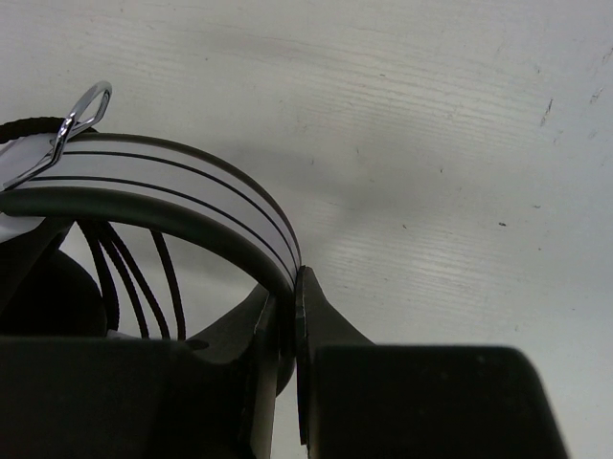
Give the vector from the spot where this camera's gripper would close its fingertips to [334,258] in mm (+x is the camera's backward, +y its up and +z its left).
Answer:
(-117, 0, -26)

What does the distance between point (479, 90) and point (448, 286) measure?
0.411ft

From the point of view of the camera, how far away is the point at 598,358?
24.5cm

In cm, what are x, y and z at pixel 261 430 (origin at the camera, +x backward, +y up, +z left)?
(-7.5, -3.9, 0.9)

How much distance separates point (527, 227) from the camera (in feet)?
0.765

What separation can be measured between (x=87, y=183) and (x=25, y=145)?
0.023m

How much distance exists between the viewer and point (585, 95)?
0.208 metres

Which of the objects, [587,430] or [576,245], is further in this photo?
[587,430]

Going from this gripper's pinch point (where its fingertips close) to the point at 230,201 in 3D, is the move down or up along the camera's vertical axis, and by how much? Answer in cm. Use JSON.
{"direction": "up", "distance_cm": 2.6}

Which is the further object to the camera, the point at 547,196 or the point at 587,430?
the point at 587,430

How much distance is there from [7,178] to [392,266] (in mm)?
216

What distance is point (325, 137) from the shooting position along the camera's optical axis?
24.5 centimetres

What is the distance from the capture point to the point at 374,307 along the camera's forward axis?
270mm

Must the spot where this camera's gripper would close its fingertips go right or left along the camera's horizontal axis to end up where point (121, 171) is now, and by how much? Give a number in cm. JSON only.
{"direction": "left", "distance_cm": 4.1}

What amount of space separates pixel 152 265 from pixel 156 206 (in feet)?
0.747

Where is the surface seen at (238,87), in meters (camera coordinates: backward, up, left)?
(-0.248, 0.098, 0.045)

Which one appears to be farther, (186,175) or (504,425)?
(186,175)

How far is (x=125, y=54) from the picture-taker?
0.259m

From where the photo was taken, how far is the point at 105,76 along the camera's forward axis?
26.6 cm

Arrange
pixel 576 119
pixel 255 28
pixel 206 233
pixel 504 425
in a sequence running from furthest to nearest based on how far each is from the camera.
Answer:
pixel 255 28 > pixel 576 119 > pixel 206 233 > pixel 504 425

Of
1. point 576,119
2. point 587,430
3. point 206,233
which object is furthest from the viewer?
point 587,430

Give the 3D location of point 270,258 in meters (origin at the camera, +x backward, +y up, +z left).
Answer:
(-0.110, -0.007, 0.011)

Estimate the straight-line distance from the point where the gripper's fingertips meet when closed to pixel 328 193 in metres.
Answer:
0.116

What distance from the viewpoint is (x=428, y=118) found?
0.749 feet

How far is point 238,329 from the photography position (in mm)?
85

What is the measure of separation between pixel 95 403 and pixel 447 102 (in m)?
0.237

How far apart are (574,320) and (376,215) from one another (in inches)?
5.73
